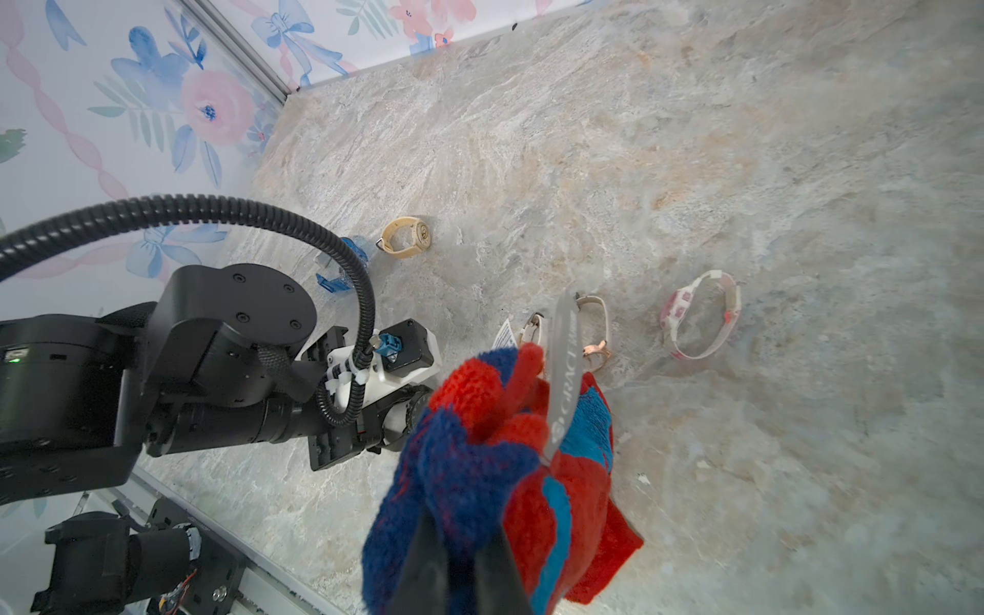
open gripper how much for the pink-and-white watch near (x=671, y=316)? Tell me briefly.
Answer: 6.8 cm
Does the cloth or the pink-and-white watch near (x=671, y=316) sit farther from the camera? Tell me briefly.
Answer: The pink-and-white watch, I'd say.
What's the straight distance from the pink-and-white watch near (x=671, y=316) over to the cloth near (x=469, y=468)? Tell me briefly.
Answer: Estimated: 25.4 cm.
